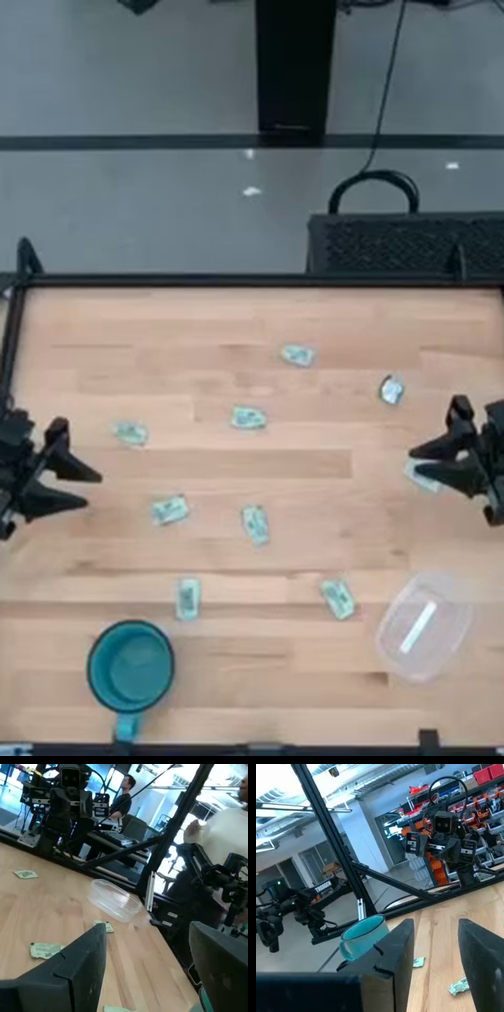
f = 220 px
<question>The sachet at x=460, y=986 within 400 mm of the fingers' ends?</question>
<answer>Yes</answer>
